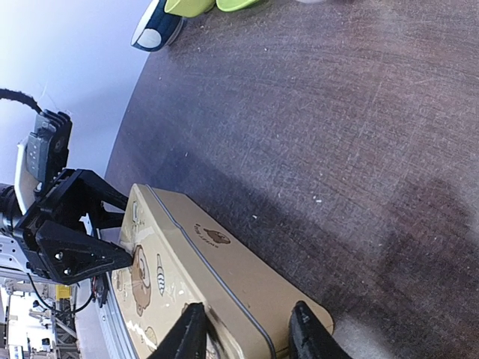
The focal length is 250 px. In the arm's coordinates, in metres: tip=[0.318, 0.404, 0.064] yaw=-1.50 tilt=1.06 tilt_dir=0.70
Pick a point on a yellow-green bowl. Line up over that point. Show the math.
Yellow-green bowl: at (191, 11)
Spot straight below the gripper: (247, 313)
Error right in the picture ≈ -0.108 m
Error up in the picture ≈ 0.340 m
Picture right, in the arm's axes = (cos(yaw), sin(yaw)) = (cos(-1.50), sin(-1.50)) = (0.071, -0.997)
Picture up, in the arm's axes = (-sin(yaw), cos(yaw)) = (0.997, 0.071)
Move = error right × picture right + error up × picture up = -0.108 × (0.071, -0.997) + 0.340 × (0.997, 0.071) = (0.331, 0.132) m
New position = tip + move = (0.318, 0.404) + (0.331, 0.132) = (0.649, 0.536) m
Length of the move = √(0.331² + 0.132²) = 0.356 m
Already lined up (within 0.02 m)? 0.356 ≥ 0.02, so no
